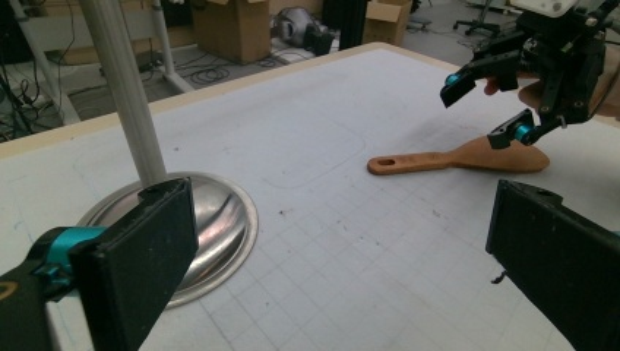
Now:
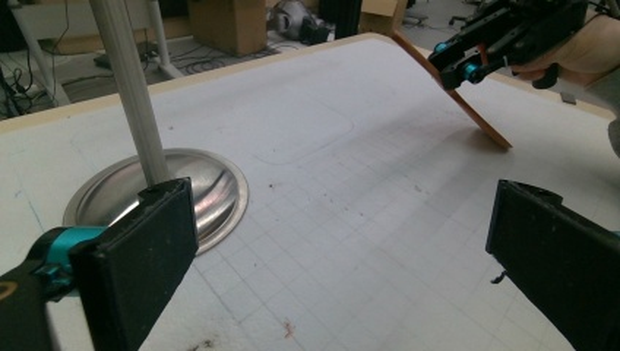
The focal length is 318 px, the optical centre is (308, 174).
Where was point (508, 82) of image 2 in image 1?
hidden
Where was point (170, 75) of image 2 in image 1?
[175, 84]
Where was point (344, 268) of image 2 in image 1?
[362, 307]
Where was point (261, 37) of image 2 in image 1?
[265, 44]
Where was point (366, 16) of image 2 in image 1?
[370, 22]
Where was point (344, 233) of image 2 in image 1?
[360, 265]
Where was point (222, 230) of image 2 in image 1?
[232, 264]
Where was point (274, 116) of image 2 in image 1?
[282, 134]
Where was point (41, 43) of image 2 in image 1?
[48, 54]
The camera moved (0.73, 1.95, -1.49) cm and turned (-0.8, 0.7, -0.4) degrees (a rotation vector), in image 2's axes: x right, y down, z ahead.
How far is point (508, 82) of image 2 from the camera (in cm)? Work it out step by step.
In image 1: hidden, so can't triangulate
Estimated depth ≈ 58.0 cm
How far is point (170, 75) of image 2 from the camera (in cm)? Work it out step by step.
In image 1: (175, 84)
Lens distortion: small
With the camera's turn undone = (175, 84) rotated by (0.8, -0.7, 0.4) degrees = (171, 78)
Shift in y = 78 - 75 = 3 px, too small to triangulate
Estimated depth ≈ 177.8 cm
